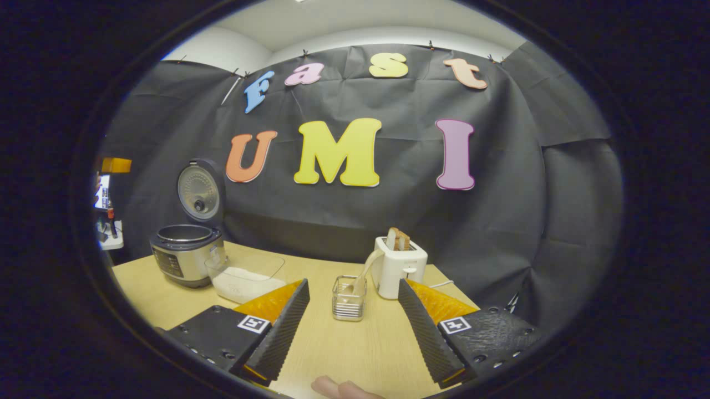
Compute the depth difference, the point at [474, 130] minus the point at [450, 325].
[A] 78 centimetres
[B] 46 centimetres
B
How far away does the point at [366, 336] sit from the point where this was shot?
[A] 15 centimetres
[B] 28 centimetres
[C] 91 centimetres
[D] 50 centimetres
B
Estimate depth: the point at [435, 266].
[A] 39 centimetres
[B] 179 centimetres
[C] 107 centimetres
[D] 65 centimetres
D
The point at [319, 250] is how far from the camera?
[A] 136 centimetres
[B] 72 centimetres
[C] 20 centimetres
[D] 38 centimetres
B
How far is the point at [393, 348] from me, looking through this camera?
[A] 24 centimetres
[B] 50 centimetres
A
